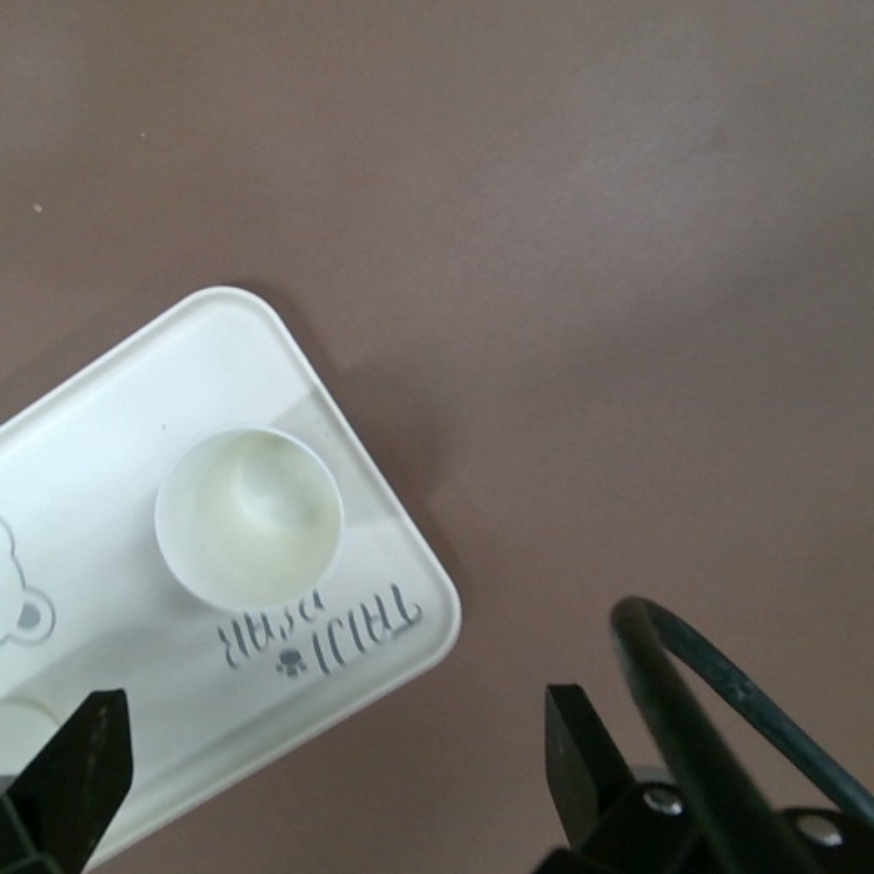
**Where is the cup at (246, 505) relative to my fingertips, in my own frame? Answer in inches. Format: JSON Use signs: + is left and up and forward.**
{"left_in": 2.2, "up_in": 0.1, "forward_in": 7.9}

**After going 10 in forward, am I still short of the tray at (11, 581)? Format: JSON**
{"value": false}

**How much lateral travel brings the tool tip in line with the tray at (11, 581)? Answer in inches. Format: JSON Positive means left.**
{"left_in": 7.2}

